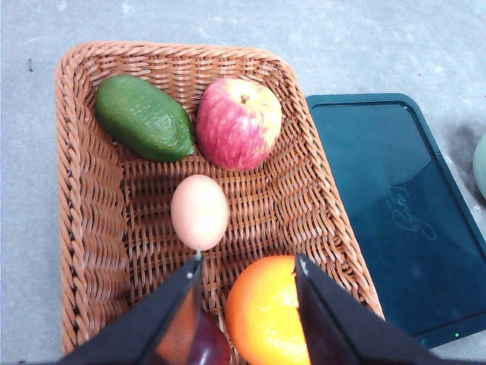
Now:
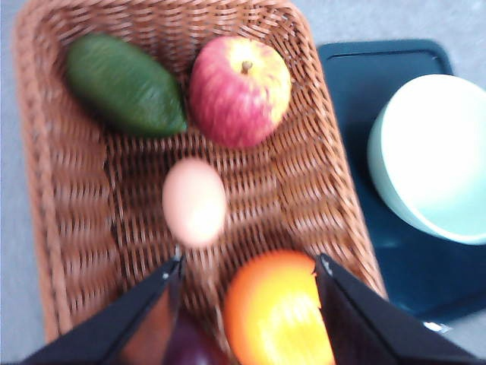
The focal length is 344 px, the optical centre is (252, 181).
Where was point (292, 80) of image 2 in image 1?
[283, 115]
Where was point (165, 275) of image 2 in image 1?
on the gripper
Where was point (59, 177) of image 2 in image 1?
[84, 182]
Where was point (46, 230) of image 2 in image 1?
[71, 220]
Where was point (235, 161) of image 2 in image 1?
[235, 185]
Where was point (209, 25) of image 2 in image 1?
[213, 74]
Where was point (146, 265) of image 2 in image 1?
[153, 273]
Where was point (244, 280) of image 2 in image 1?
[244, 277]
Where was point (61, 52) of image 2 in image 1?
[92, 89]
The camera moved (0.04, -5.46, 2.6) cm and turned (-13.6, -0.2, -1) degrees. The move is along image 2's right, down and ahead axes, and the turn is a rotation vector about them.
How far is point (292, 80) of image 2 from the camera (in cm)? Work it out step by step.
Match in image 1: (283, 115)
Lens distortion: small
With the camera's turn undone = (283, 115) rotated by (13.6, 0.2, 1) degrees = (289, 25)
Shift in y = 25 - 80 = -55 px
Pixels from centre = 25 - 181 = -156 px
Depth = (focal length × move down - pixels from centre × move ahead) / shift = (344 × (-5.46) - (-156) × 2.6) / (-55) = (-1878.24 - (-405.6)) / (-55) = -1472.64 / (-55) = 26.8 cm
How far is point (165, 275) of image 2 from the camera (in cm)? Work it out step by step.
Match in image 1: it moves with the camera, so can't triangulate
Estimated depth ≈ 10.8 cm
